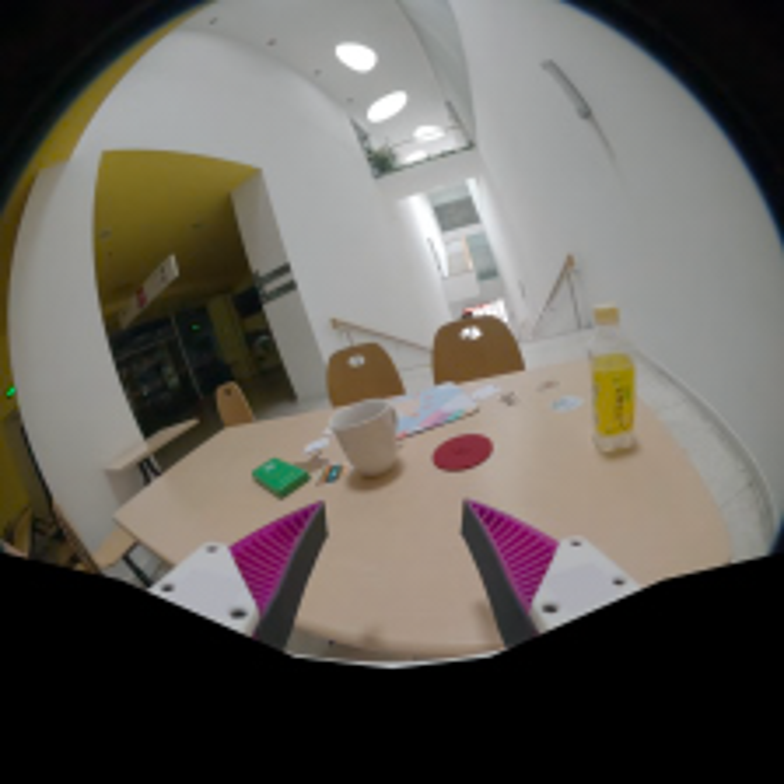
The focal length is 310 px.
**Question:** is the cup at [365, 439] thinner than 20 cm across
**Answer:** Yes.

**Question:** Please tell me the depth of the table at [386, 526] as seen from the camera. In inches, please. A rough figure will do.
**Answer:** 13 in.

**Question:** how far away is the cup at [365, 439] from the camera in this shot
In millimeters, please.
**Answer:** 417 mm.

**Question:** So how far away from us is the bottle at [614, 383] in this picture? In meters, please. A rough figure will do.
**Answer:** 0.27 m.

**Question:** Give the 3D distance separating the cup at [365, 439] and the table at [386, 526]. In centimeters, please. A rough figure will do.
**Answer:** 13 cm.

